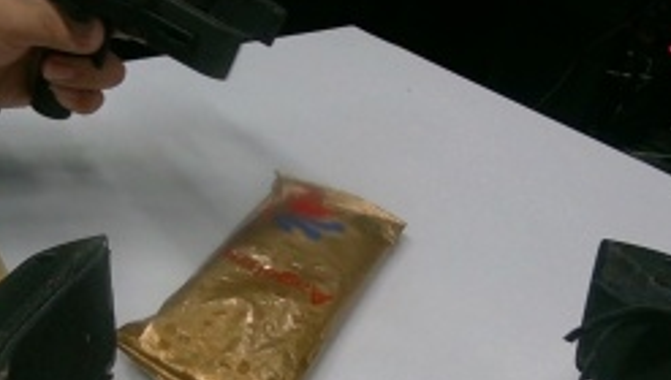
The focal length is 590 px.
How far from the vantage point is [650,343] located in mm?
79

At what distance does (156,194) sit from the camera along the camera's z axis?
1.344ft

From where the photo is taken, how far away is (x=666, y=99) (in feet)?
6.474

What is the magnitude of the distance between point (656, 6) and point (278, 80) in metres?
1.706

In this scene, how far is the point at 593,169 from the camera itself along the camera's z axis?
519 millimetres

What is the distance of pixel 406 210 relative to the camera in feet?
1.418

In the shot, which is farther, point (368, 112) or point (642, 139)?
point (642, 139)

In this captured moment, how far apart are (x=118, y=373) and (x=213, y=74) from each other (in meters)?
0.150

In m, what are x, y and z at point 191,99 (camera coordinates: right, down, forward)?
(-0.134, -0.083, 0.546)

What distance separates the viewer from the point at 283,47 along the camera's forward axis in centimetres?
69.2

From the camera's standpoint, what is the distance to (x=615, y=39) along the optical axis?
1.576m

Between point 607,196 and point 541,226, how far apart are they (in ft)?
0.272

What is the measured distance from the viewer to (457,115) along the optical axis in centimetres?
58.5

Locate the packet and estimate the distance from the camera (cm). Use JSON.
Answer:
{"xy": [270, 313], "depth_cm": 29.0}

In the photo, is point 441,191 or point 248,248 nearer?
point 248,248

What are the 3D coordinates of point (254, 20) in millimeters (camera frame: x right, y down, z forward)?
(-49, -99, 353)

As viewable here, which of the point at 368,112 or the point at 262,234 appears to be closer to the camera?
the point at 262,234

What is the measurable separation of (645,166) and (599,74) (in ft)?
3.899
